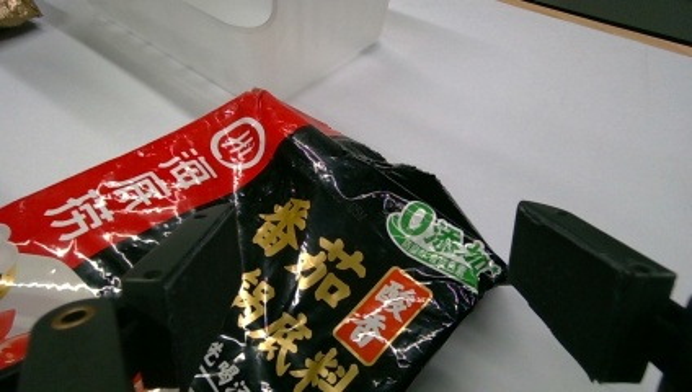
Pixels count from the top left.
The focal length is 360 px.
How far does the camera sit from the point at (139, 312)? Measure in millimetres. Roughly is fine. Just the number.
61
Compute the norm of the vector from the point at (634, 358) to the point at (139, 312). Measure in millimetres. Roughly is fine. Just the number.
88
farther from camera: the point at (465, 221) than the point at (634, 187)? Write 1 for yes and 0 for no.
0
Depth reading at the point at (17, 151)? Measure in millimetres. Roughly is fine. Just the number.
186
How far away from the viewer does the point at (634, 358) sit? Measure in millimetres. Roughly is fine. Just the number.
64
